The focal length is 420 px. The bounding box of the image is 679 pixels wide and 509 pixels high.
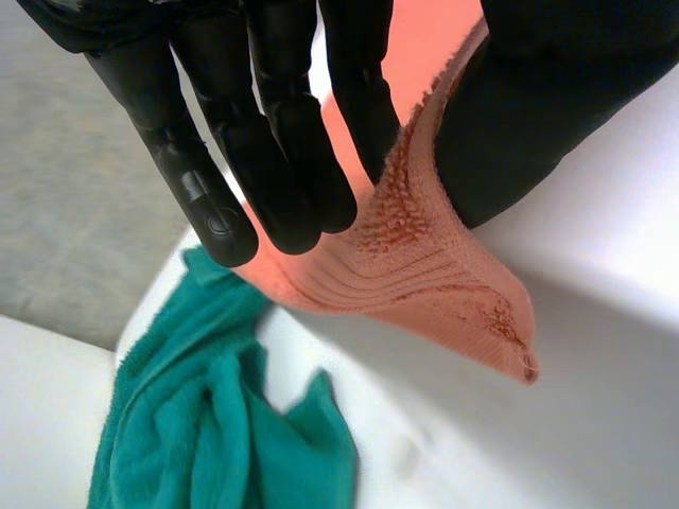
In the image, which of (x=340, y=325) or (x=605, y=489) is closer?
(x=605, y=489)

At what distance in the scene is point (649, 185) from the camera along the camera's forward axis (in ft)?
0.565

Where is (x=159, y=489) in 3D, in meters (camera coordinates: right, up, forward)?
(-0.103, -0.132, 0.235)

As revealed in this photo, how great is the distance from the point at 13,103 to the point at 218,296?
44.2 cm

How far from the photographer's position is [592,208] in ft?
0.604

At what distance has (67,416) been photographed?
491 millimetres

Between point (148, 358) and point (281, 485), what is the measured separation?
14.7 cm

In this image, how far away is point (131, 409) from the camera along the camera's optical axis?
274 millimetres

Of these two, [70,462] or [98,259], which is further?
[98,259]

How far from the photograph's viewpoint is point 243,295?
0.322 meters

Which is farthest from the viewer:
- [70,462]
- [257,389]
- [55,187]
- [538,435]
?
[55,187]

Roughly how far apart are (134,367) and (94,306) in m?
0.419

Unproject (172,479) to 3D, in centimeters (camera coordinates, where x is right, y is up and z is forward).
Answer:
(-9.5, -12.6, 23.4)

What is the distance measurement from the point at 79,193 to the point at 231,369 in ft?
1.551

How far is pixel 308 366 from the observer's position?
0.899ft

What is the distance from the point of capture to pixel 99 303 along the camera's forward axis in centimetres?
65.3

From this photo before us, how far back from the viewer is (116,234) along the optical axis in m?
0.633

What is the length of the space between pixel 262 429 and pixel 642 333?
7.69 inches

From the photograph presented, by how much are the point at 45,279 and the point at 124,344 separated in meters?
0.147

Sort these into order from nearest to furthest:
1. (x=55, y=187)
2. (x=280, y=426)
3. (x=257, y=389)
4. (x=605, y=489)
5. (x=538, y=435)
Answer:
(x=605, y=489), (x=538, y=435), (x=280, y=426), (x=257, y=389), (x=55, y=187)

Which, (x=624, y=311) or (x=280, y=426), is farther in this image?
(x=280, y=426)

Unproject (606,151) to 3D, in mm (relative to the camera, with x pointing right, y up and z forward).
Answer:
(125, 50, 194)

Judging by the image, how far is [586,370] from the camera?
6.15 inches
